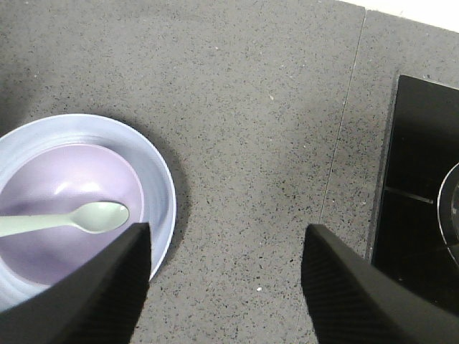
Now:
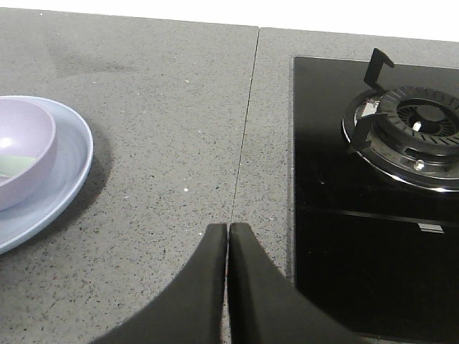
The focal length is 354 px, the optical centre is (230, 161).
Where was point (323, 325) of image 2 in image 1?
on the gripper
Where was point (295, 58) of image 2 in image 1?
[401, 77]
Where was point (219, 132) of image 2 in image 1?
[301, 184]
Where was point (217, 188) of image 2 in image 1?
[293, 264]
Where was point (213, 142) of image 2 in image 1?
[294, 198]
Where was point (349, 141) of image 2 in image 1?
[441, 226]
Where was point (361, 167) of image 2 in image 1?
[445, 263]
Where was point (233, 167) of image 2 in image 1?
hidden
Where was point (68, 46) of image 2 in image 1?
[141, 13]
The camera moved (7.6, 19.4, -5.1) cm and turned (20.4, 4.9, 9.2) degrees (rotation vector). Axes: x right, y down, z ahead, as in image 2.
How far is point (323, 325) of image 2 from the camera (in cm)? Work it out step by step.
Same point in image 1: it moves with the camera, so can't triangulate
Estimated depth ≈ 6.4 cm
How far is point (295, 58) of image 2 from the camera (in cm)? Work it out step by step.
Same point in image 1: (401, 77)
Lens distortion: small
Corrected for the turn = (401, 77) rotated by (-20.4, -4.9, -9.2) degrees = (356, 183)
Shift in y = 183 - 58 = 125 px
Pixels from centre = 183 - 161 = 22 px
Depth = (focal length × move down - pixels from centre × move ahead) / shift = (354 × 19.4 - 22 × (-5.1)) / 125 = (6867.6 - (-112.2)) / 125 = 6979.8 / 125 = 55.8 cm
